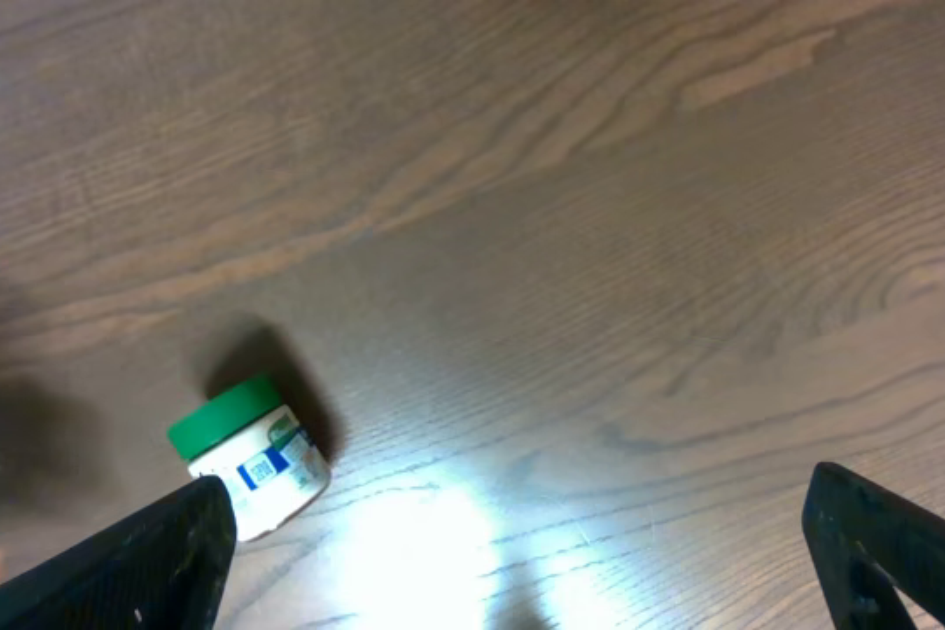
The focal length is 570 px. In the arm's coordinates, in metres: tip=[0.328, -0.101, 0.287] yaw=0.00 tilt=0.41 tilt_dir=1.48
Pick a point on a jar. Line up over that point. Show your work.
Jar: pixel (242, 440)
Where the gripper would land: (493, 354)
Error right in the picture ≈ -0.144 m
Error up in the picture ≈ -0.044 m
Picture right, in the arm's axes = (cos(yaw), sin(yaw)) = (cos(0.00), sin(0.00)) = (1.000, 0.000)
Picture up, in the arm's axes = (-sin(yaw), cos(yaw)) = (0.000, 1.000)
Move = error right × picture right + error up × picture up = -0.144 × (1.000, 0.000) + (-0.044) × (0.000, 1.000) = (-0.144, -0.044) m
Target = tip + move = (0.328, -0.101) + (-0.144, -0.044) = (0.184, -0.145) m
Distance to move = √((-0.144)² + (-0.044)²) = 0.151 m
Lined up already (within 0.02 m)? 0.151 ≥ 0.02, so no
